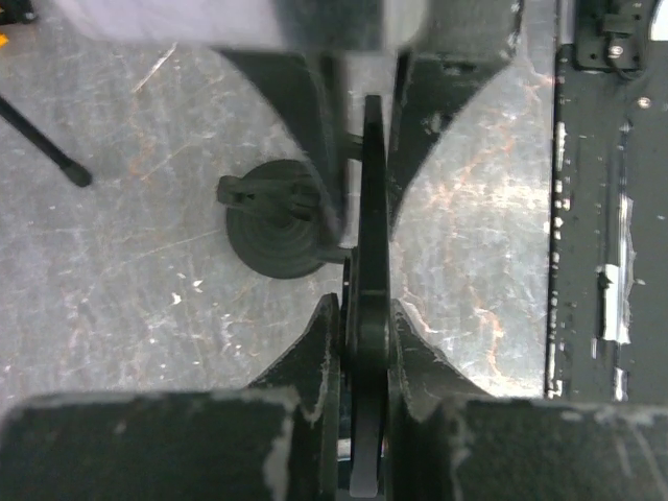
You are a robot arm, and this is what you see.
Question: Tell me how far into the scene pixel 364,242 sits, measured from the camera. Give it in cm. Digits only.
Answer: 11.0

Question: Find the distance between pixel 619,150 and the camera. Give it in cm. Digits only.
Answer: 40.1

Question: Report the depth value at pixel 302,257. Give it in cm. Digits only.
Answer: 42.8

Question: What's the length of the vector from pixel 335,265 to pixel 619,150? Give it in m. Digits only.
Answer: 0.289

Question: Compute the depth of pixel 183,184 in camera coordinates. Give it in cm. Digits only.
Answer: 45.3

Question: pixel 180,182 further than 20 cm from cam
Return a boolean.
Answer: True

